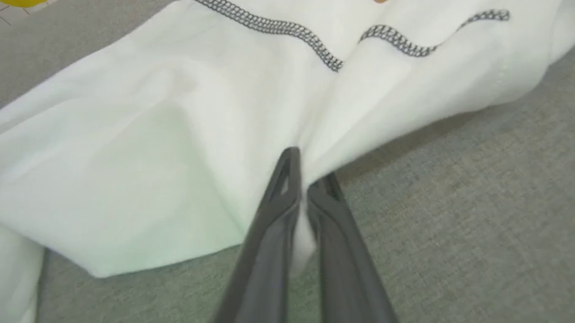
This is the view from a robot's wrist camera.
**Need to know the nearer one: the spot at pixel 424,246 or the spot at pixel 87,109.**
spot at pixel 424,246

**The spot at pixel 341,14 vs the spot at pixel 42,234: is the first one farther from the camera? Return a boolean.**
true

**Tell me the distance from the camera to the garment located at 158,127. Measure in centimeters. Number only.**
13.8

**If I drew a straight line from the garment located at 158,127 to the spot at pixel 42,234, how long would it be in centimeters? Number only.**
6.3

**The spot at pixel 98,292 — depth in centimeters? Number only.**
12.4

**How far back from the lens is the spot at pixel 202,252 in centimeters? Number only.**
12.3

